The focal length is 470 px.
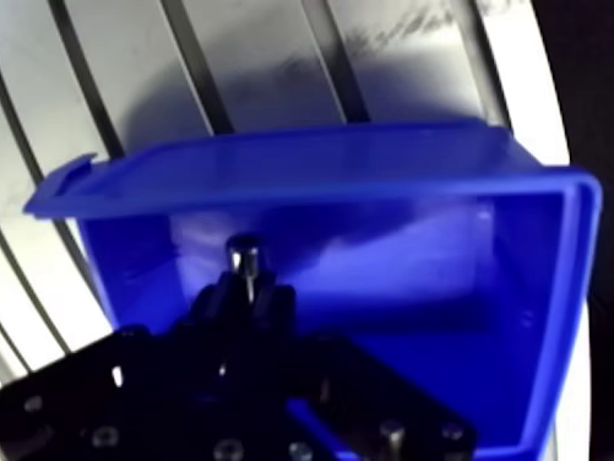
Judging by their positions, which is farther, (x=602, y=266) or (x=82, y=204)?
(x=602, y=266)

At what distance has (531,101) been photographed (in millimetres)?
154

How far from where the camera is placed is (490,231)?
0.173 meters

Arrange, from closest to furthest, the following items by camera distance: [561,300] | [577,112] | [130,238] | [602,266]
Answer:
[561,300]
[130,238]
[577,112]
[602,266]

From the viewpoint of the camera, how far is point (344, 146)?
13.9 cm

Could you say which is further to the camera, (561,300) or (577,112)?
(577,112)

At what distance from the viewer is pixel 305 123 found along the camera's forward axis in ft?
0.563

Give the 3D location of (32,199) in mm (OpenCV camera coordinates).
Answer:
(-83, -10, 124)

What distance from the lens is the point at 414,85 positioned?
15.9cm

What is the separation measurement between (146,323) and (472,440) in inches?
5.83

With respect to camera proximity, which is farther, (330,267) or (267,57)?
(330,267)

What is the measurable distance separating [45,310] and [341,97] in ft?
0.673

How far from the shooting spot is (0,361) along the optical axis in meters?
0.265

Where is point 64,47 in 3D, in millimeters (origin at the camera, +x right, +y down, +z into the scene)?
(-106, -79, 172)

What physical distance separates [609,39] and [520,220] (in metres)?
1.071

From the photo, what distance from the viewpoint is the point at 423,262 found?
0.186 m

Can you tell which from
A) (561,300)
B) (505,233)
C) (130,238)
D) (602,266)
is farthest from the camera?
(602,266)

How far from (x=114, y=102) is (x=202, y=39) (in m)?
0.047

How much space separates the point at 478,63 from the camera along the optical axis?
0.518 ft

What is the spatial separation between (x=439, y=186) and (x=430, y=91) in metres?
0.075

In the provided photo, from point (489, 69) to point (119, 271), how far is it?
0.163m

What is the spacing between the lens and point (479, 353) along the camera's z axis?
0.175m

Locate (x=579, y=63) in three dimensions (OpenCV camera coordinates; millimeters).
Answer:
(624, -395, 907)
